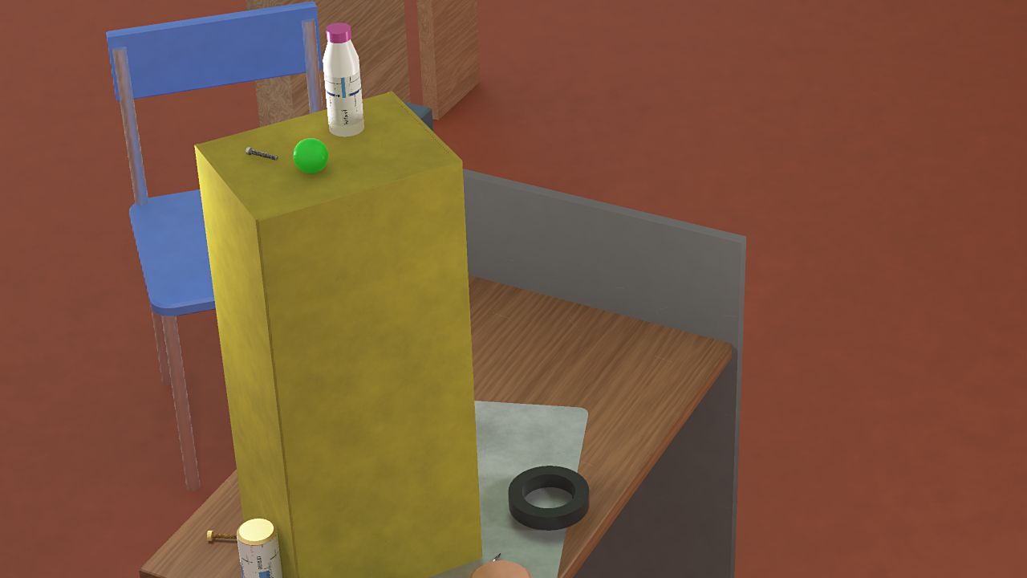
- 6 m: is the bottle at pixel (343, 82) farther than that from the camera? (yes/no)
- no
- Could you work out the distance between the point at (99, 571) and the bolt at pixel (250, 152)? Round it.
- 1.8 m
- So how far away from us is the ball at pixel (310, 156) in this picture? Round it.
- 2.6 m
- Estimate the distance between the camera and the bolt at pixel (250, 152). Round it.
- 2.7 m
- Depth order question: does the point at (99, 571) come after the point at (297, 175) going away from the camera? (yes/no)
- yes
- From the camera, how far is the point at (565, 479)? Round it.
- 3.1 m
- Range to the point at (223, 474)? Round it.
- 4.4 m
